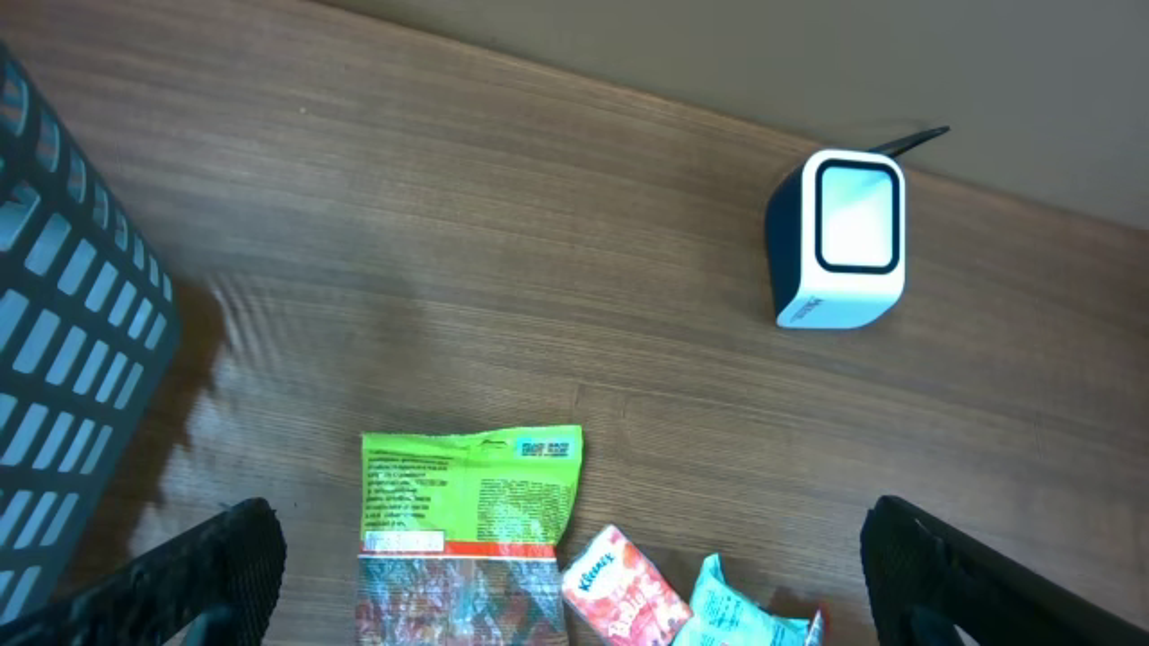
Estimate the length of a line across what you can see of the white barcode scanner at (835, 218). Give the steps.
Actual span ≈ 10.3 cm
Endpoints: (771, 200), (904, 238)
Apparent span = √((904 - 771)² + (238 - 200)²) = 138 px
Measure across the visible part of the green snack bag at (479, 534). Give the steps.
Actual span ≈ 12.0 cm
Endpoints: (361, 532), (558, 536)
Apparent span = √((558 - 361)² + (536 - 532)²) = 197 px
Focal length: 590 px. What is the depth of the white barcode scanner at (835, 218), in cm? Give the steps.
Distance from the camera = focal length × actual span / apparent span = 590 × 10.3 / 138 = 44.0 cm
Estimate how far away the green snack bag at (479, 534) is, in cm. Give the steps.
Distance from the camera = focal length × actual span / apparent span = 590 × 12.0 / 197 = 35.9 cm
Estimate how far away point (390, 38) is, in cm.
50.3
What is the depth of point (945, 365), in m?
0.50
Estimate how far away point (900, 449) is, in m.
0.46
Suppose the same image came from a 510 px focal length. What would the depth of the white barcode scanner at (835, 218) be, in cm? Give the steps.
Distance from the camera = focal length × actual span / apparent span = 510 × 10.3 / 138 = 38.1 cm
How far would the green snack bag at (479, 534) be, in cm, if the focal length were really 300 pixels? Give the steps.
Distance from the camera = focal length × actual span / apparent span = 300 × 12.0 / 197 = 18.3 cm
